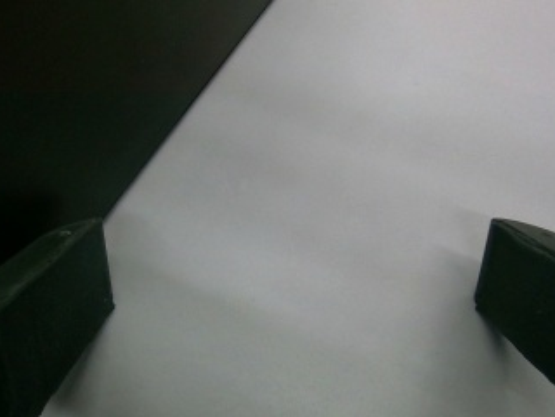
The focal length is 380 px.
**Question:** I need to know which is nearer the camera, the surface at [403, 19] or the surface at [288, 162].
**Answer:** surface at [288, 162]

**Question:** Find out if the point at [25, 105] is farther than 4.2 inches from the camera
True or false?
**Answer:** False

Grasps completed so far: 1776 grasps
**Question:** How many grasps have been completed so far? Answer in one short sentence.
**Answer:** So far, 1776 grasps have been completed.

**Question:** How far is the surface at [288, 162] to the point at [25, 105]? [inches] Leave out the unit.
**Answer:** 3.2

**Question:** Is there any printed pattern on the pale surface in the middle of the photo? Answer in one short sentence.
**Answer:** No, it looks plain, with only soft, faint shading across it.

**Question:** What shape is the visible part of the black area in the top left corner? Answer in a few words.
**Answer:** Roughly a triangle

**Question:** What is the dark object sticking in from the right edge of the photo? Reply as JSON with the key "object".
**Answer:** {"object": "gripper finger"}

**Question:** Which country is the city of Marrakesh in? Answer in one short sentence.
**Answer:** Marrakesh is in Morocco.

